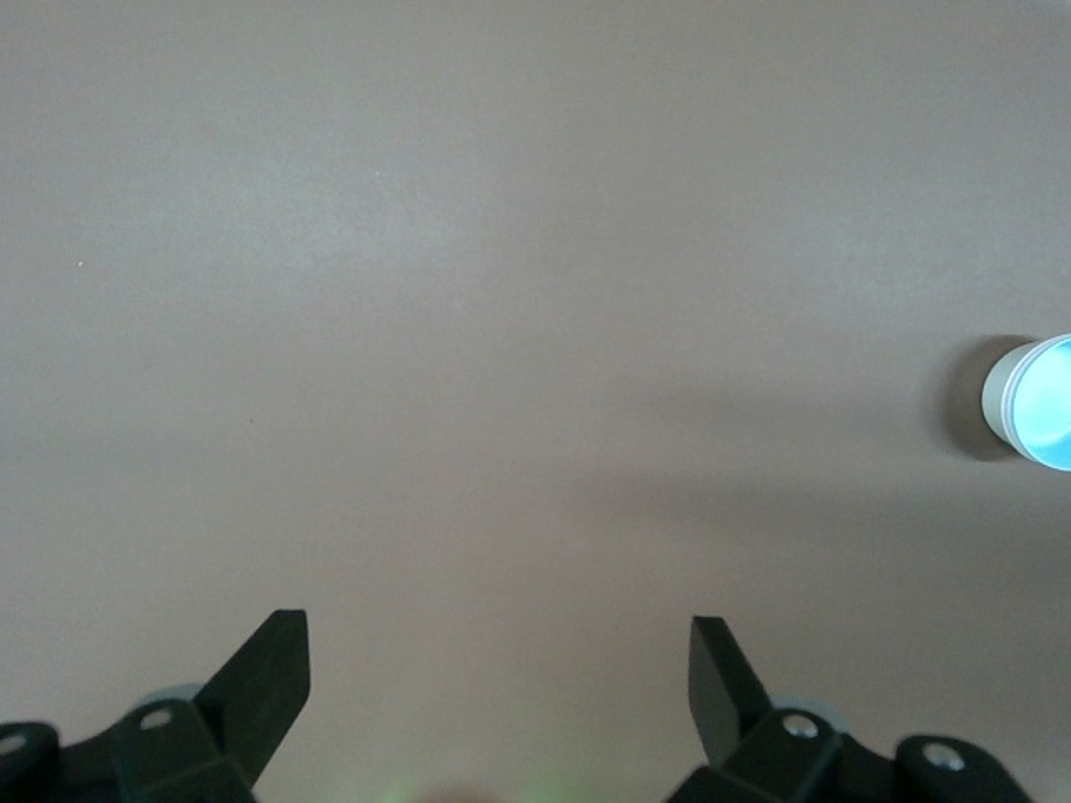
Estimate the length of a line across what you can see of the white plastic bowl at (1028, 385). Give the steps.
Physical size ≈ 9.6 cm
Edges: (1026, 345), (1026, 455)
Size in pixels = 455 − 345 = 110 px
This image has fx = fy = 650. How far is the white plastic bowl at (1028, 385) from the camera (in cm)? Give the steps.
Depth = focal length × physical size ÷ size in pixels = 650 × 9.6 ÷ 110 = 56.7 cm
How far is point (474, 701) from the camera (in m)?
0.669
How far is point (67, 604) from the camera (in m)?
0.656
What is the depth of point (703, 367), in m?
0.610
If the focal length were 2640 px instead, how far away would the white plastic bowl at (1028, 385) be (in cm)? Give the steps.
Depth = focal length × physical size ÷ size in pixels = 2640 × 9.6 ÷ 110 = 230.4 cm
